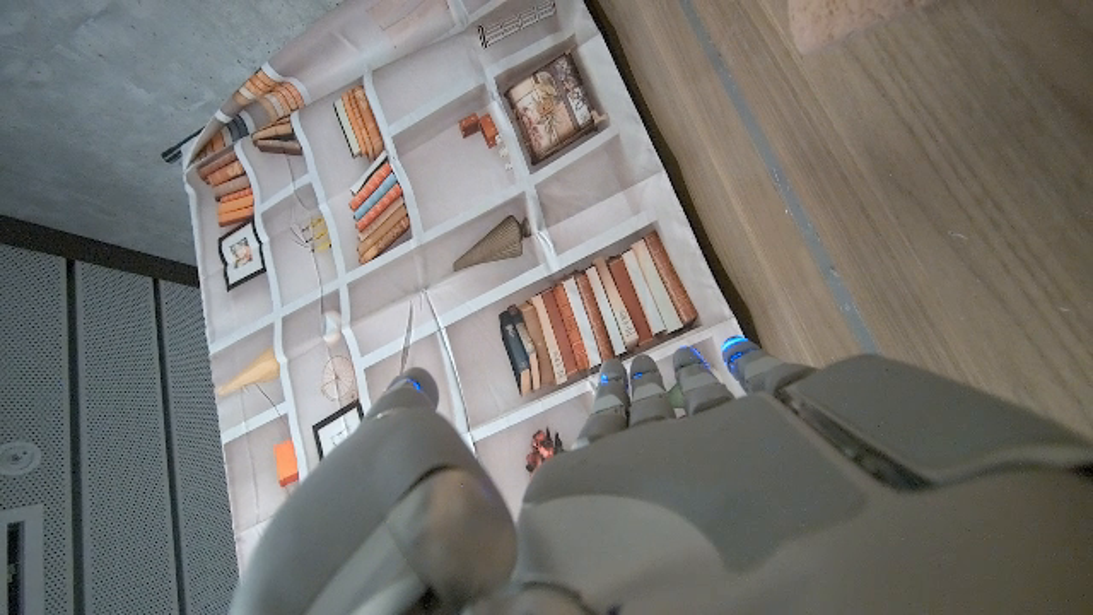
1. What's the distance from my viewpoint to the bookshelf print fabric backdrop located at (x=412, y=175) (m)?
0.656
